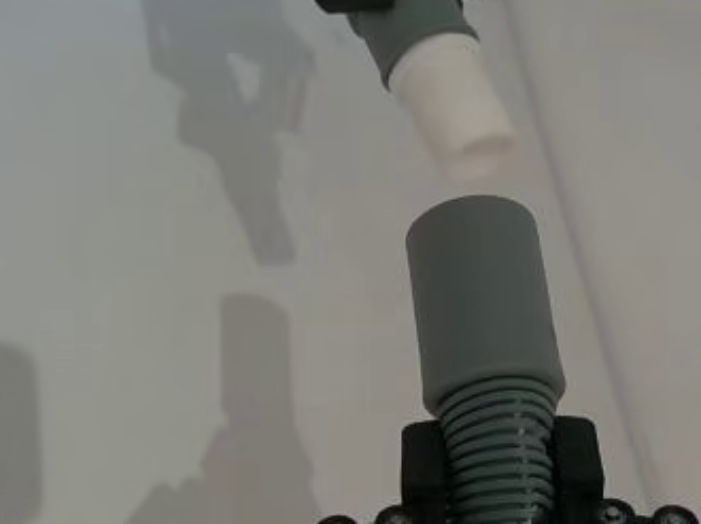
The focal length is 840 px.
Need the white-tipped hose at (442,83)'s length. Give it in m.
0.033
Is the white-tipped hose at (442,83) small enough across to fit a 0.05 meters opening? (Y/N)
Y.
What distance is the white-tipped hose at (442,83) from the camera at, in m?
0.187
